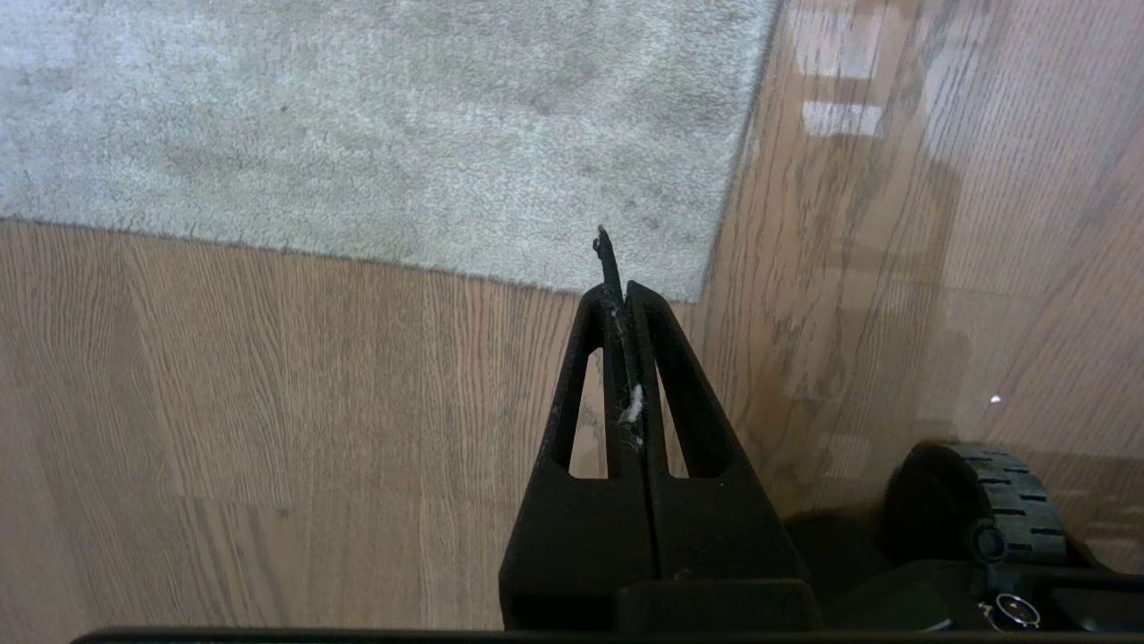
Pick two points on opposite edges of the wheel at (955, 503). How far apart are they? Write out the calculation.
True size ≈ 13.2 cm
Edges: (885, 502), (1053, 505)
Apparent size = √((1053 − 885)² + (505 − 502)²) = 168 px
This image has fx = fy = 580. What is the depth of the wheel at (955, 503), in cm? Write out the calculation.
Distance = focal length × true size / apparent size = 580 × 13.2 / 168 = 45.6 cm
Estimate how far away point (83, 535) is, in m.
0.64
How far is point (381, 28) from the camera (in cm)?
39.8
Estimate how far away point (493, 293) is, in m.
0.49
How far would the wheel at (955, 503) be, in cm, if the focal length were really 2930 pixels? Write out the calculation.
Distance = focal length × true size / apparent size = 2930 × 13.2 / 168 = 230.2 cm
